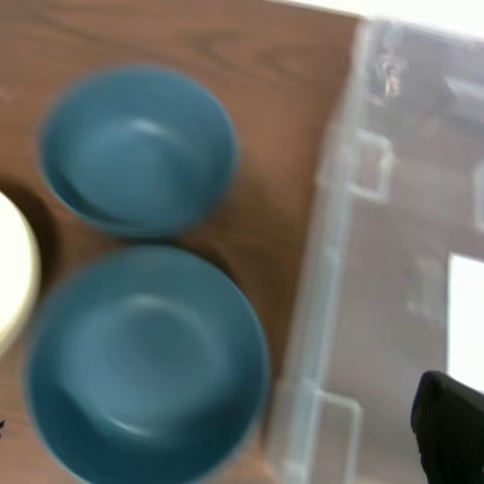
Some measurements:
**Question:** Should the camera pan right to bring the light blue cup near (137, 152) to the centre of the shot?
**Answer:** no

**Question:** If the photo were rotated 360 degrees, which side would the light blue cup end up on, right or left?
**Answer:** left

